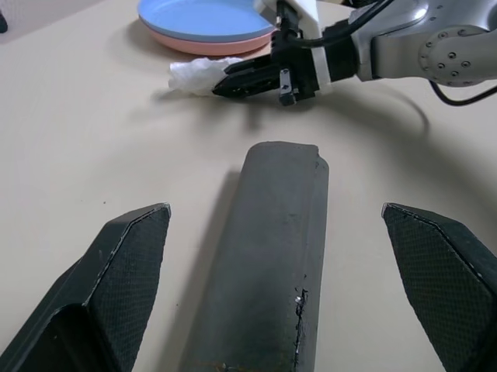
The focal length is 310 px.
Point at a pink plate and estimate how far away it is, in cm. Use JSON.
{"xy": [203, 46], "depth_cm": 35.8}
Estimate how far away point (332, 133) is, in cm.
29.1
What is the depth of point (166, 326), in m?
0.169
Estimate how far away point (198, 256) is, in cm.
19.9
